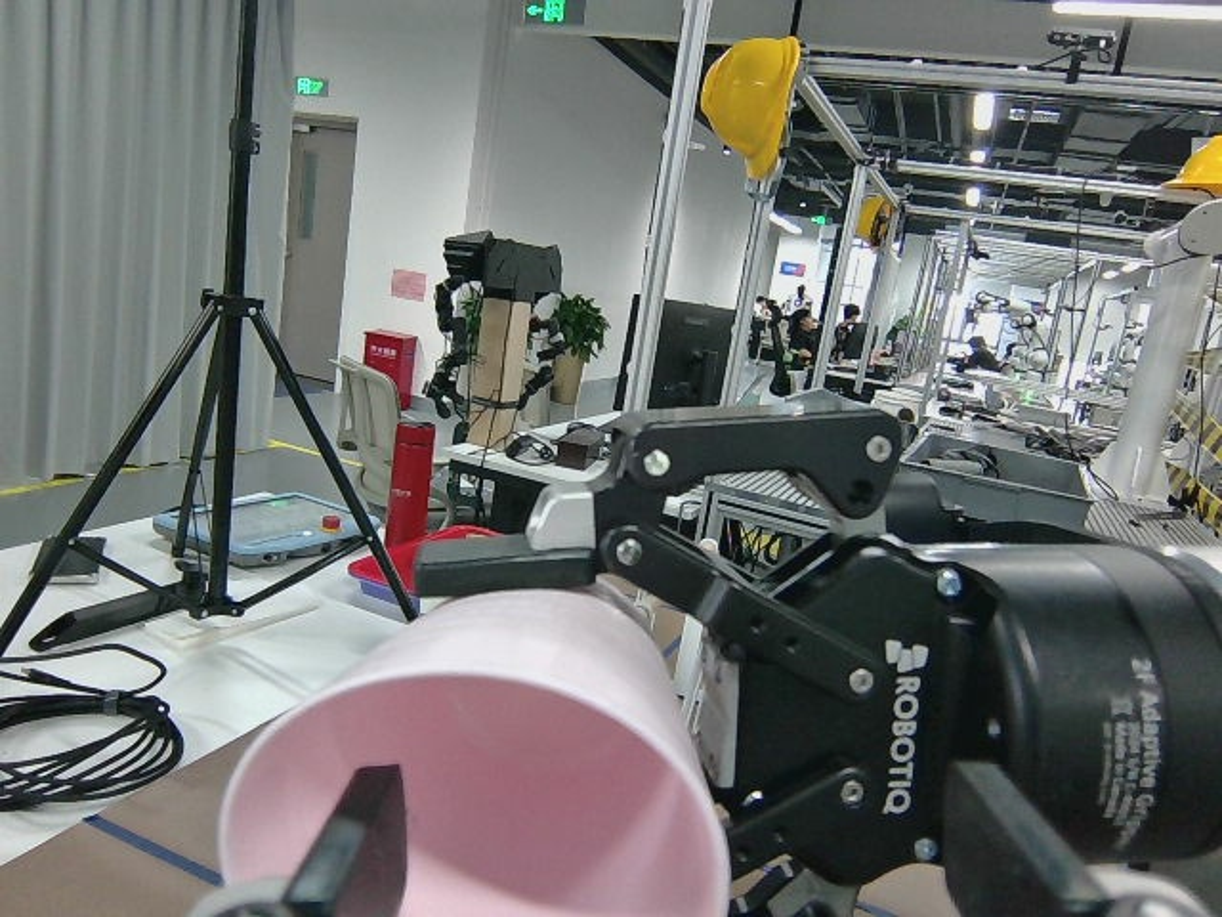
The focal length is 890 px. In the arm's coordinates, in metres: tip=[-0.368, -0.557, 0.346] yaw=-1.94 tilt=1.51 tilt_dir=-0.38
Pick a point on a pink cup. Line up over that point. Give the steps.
Pink cup: at (524, 707)
Going straight down, the gripper lands: below the picture
Gap right in the picture ≈ -0.032 m
Gap up in the picture ≈ 0.034 m
Picture right, in the arm's axes = (cos(yaw), sin(yaw)) = (cos(-1.94), sin(-1.94)) = (-0.361, -0.933)
Picture up, in the arm's axes = (-sin(yaw), cos(yaw)) = (0.933, -0.361)
Move = gap right × picture right + gap up × picture up = -0.032 × (-0.361, -0.933) + 0.034 × (0.933, -0.361) = (0.043, 0.018) m
New position = tip + move = (-0.368, -0.557) + (0.043, 0.018) = (-0.325, -0.539) m
Distance to move = √(0.043² + 0.018²) = 0.047 m
Lined up before moving (within 0.02 m)? 0.047 ≥ 0.02, so no
